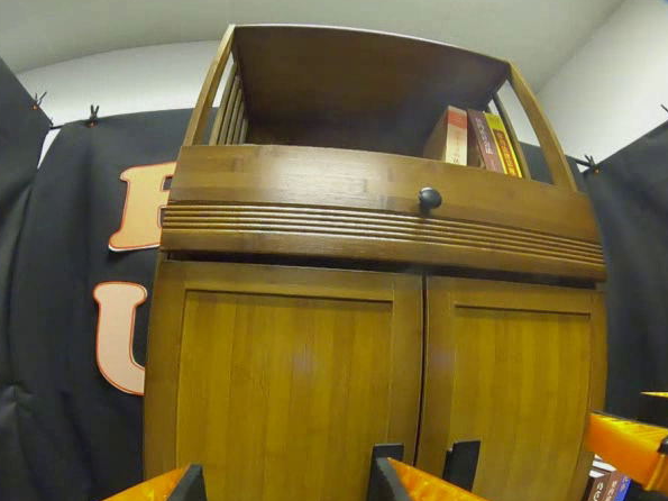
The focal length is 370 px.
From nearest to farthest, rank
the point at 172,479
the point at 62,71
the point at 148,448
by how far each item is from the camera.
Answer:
the point at 172,479
the point at 148,448
the point at 62,71

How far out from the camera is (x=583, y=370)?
34.8 cm

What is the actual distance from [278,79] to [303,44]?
0.13m

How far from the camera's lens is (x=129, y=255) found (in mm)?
850

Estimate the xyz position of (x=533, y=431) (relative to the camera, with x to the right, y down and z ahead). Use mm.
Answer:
(254, 232, 335)

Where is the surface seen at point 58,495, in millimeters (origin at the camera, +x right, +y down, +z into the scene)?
(-760, 755, 546)

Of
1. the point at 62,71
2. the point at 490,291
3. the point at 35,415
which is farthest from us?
the point at 62,71

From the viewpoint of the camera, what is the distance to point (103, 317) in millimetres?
792

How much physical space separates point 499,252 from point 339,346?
0.726ft

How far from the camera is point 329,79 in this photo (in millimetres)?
745

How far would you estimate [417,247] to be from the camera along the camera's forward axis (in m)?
0.38

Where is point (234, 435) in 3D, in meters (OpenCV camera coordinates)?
(-0.093, 0.199, 0.290)

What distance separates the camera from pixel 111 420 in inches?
28.74

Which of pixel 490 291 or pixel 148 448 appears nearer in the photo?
pixel 148 448

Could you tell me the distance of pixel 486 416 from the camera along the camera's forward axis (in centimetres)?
33.4

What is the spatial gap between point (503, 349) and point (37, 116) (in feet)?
4.75

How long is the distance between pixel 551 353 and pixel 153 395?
17.90 inches

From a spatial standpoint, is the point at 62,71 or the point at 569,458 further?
the point at 62,71

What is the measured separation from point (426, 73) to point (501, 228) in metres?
0.52

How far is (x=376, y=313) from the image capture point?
35.5 cm

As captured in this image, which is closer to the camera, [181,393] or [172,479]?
[172,479]

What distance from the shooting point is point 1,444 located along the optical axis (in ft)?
1.58

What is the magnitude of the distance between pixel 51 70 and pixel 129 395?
81.92 inches
